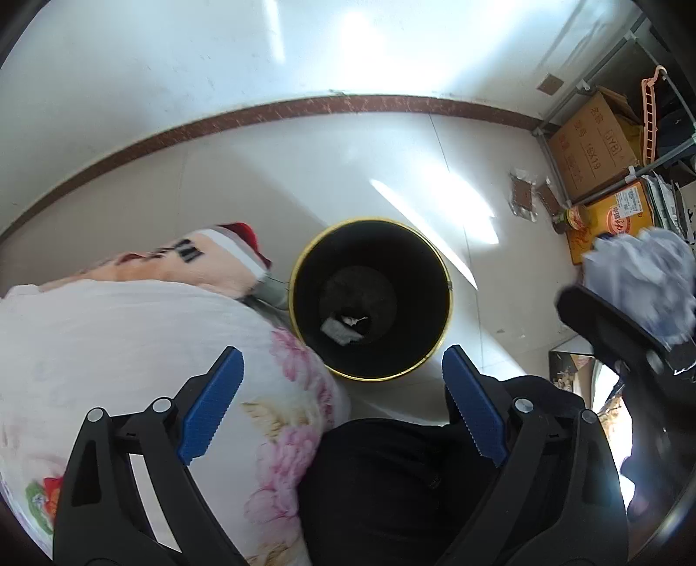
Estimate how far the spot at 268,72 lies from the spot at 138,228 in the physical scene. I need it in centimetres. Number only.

57.6

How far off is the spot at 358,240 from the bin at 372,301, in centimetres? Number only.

17.5

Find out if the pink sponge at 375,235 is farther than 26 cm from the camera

not in the image

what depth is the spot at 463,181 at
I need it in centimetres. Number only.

67.5

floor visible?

yes

